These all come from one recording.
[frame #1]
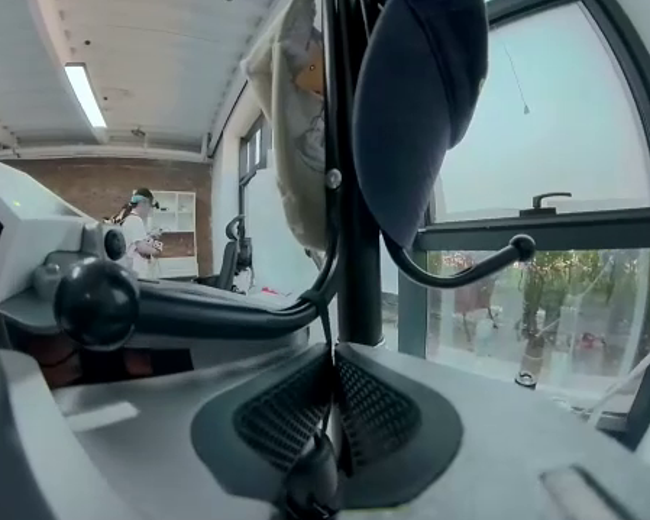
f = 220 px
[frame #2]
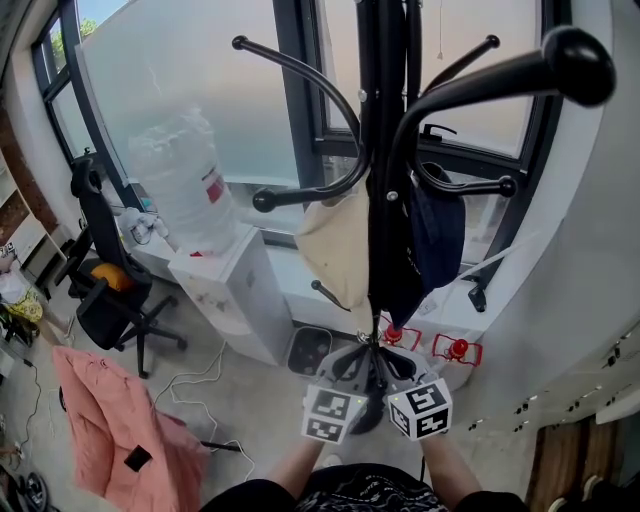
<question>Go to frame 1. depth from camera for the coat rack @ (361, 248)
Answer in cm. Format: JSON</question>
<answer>{"value_cm": 13.1}</answer>
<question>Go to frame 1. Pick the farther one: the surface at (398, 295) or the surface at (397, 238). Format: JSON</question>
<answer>{"value": "surface at (398, 295)"}</answer>
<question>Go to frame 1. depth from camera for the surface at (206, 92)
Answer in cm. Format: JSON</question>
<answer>{"value_cm": 196.3}</answer>
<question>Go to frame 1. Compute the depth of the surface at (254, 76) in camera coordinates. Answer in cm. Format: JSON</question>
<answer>{"value_cm": 11.6}</answer>
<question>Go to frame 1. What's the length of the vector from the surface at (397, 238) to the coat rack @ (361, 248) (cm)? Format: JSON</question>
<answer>{"value_cm": 2.7}</answer>
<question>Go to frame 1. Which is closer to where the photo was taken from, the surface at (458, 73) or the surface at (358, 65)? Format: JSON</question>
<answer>{"value": "surface at (458, 73)"}</answer>
